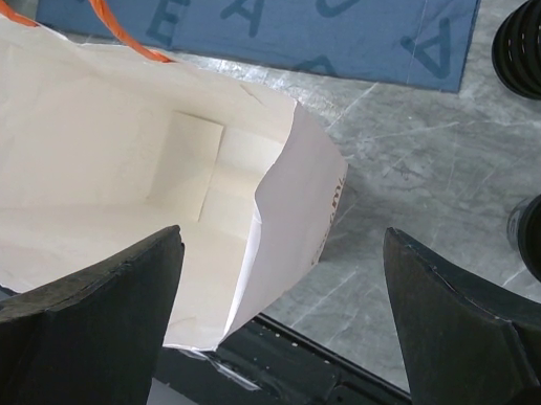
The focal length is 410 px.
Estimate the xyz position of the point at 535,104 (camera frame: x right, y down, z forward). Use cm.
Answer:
(25.1, -9.3, 37.0)

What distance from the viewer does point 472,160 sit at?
0.387 m

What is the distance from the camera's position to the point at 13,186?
0.974ft

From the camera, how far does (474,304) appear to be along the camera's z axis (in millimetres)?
79

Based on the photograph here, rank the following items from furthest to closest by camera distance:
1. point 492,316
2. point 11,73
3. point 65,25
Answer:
point 65,25
point 11,73
point 492,316

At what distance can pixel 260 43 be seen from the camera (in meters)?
0.439

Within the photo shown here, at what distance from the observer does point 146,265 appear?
0.119 m

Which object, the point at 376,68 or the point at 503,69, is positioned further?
the point at 376,68

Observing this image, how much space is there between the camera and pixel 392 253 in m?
0.134

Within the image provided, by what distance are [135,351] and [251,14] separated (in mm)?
409

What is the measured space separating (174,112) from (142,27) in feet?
0.356

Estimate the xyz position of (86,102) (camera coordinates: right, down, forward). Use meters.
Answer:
(-0.147, -0.081, 0.335)

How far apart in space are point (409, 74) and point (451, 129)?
0.224 ft

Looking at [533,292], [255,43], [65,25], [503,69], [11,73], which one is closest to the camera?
[11,73]

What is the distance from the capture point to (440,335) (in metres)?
0.089

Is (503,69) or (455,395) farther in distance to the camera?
(503,69)

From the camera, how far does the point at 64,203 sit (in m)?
0.344

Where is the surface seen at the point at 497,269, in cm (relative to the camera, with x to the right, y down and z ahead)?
(21.9, 6.5, 38.5)

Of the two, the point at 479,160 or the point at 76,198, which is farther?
the point at 479,160

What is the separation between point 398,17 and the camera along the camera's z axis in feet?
1.308

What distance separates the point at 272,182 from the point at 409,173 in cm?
26.5

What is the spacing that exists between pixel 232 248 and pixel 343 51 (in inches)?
9.20

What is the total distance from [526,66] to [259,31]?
262 mm
